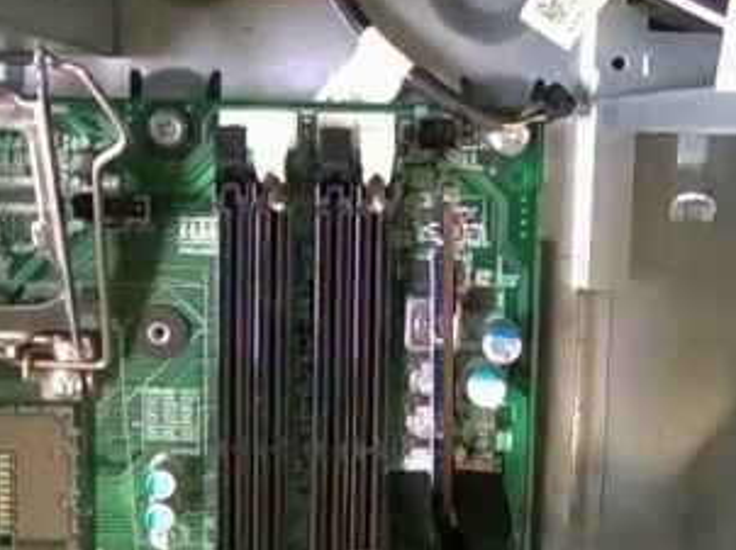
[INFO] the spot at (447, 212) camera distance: 8.0 inches
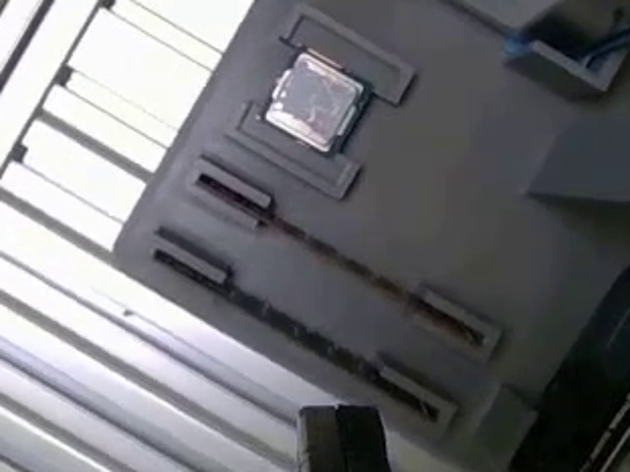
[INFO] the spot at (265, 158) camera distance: 13.2 inches
